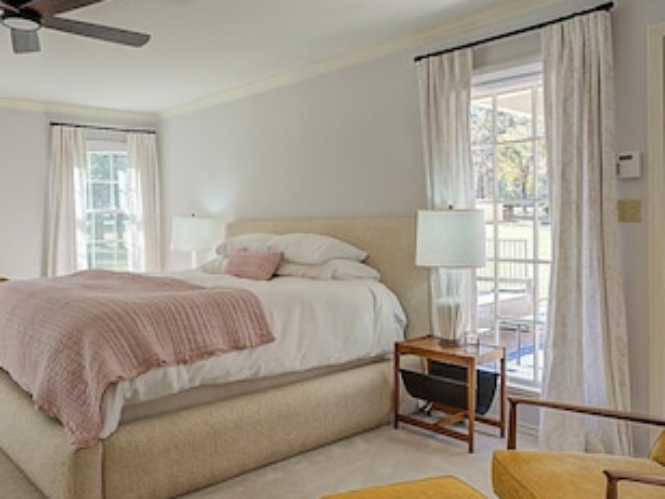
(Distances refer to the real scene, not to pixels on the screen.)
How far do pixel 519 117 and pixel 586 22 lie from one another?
0.74 metres

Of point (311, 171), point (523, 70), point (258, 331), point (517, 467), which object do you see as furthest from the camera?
point (311, 171)

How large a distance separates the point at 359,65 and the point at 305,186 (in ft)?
3.55

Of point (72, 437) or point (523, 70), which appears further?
point (523, 70)

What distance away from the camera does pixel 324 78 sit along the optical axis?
469 centimetres

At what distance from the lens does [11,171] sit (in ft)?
18.1

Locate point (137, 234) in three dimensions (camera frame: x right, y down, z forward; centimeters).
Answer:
(-228, -17, 641)

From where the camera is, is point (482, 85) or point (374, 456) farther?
point (482, 85)

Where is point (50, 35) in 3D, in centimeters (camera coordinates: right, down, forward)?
(-194, -146, 374)

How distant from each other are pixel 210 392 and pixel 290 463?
0.62m

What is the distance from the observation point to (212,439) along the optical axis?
2722mm

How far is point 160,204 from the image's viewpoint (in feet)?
21.5

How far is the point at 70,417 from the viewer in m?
2.32

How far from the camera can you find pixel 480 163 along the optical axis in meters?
4.00

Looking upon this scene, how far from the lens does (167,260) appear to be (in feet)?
21.6

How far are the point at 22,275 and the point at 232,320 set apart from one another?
385 centimetres

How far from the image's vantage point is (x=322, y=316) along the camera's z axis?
3388mm

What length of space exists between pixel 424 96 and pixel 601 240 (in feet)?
4.77

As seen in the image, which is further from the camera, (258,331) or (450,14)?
(450,14)

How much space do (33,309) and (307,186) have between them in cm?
256

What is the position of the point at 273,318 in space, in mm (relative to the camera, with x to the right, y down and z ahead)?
(-340, 375, 3109)

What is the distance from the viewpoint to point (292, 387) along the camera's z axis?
3.16 meters

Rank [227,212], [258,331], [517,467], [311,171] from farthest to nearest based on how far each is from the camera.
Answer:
[227,212] → [311,171] → [258,331] → [517,467]
